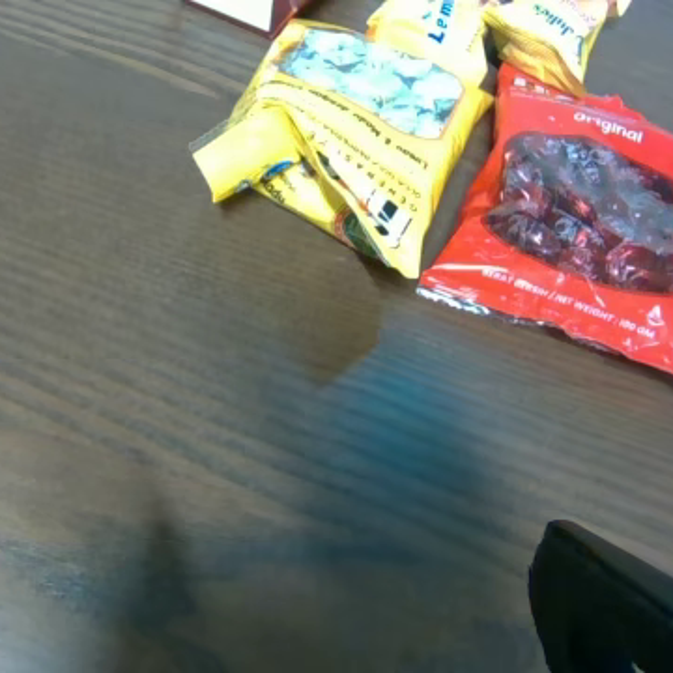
hand lateral shift for the red packet at pixel (574, 253)	right: 123 mm
gripper line to the yellow packet at pixel (343, 137), vertical (wrist cam)	up: 40 mm
fingertip plane to the yellow packet at pixel (343, 137)	162 mm
the yellow packet at pixel (343, 137) offset from gripper (L/R)	right: 35 mm
